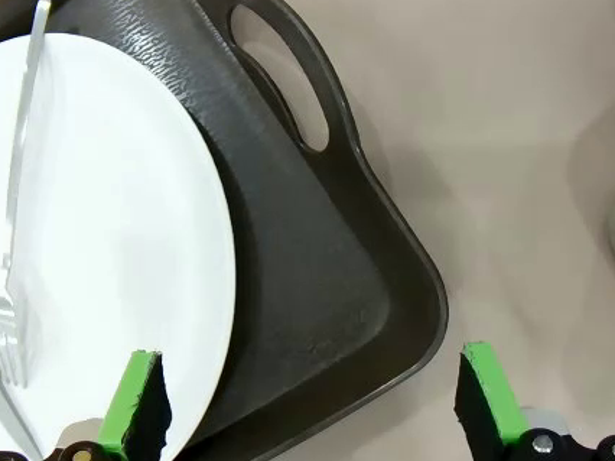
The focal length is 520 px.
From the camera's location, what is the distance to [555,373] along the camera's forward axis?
0.740 feet

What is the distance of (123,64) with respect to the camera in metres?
0.24

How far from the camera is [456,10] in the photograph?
0.802 feet

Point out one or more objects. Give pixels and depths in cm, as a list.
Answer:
- round white plate [119,220]: 23.7 cm

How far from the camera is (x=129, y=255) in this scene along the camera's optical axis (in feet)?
0.77

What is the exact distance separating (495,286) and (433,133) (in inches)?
3.06

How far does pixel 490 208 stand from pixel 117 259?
176 mm

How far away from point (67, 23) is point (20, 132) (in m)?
0.07

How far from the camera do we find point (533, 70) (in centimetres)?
23.8

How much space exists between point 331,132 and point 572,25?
0.14m

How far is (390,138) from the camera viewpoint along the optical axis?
24.4 centimetres

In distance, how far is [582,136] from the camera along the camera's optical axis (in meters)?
0.23

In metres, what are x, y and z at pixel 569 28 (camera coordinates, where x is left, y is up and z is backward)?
(-0.137, 0.105, -0.237)

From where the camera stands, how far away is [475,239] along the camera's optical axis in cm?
23.5

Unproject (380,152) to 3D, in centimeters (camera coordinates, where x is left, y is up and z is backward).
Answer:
(-3.4, 3.7, -24.4)
